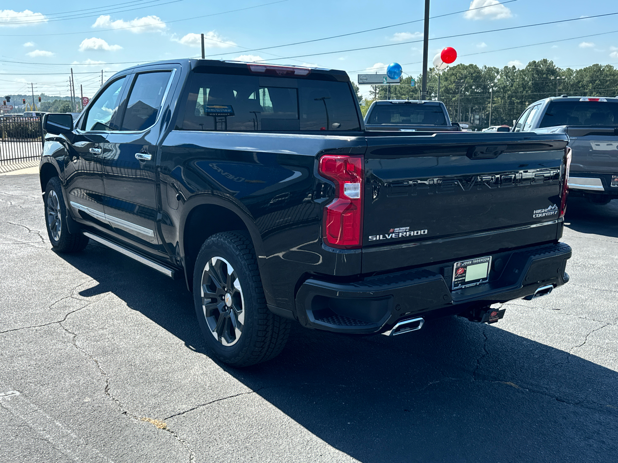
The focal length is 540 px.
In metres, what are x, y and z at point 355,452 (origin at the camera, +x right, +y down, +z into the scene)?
(0.24, 1.11, 2.71)

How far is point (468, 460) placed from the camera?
264 cm

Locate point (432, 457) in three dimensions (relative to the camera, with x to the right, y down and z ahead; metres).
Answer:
(0.61, 1.11, 2.66)

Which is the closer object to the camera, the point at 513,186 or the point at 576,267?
the point at 513,186

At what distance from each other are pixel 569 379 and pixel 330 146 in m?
2.26

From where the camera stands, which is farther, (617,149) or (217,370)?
(617,149)

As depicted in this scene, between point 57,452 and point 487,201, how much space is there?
8.68 ft

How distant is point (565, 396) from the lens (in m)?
3.28

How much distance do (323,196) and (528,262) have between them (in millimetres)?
1440

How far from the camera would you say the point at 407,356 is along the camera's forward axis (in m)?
3.85

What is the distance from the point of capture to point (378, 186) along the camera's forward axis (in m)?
2.71

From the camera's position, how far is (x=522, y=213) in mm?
3375

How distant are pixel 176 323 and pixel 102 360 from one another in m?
0.81

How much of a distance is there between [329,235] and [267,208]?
1.61ft

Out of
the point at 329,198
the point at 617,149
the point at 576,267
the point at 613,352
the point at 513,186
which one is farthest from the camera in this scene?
the point at 617,149

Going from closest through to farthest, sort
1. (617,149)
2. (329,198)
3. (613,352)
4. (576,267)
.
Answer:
(329,198)
(613,352)
(576,267)
(617,149)

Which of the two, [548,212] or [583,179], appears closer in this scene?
[548,212]

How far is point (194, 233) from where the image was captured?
3990mm

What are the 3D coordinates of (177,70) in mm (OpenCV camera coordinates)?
(-1030, -1259, 4223)

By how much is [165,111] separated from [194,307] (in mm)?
1740

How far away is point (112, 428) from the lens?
287 centimetres

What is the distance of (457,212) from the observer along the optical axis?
304 cm

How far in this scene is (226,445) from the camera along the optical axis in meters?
2.73
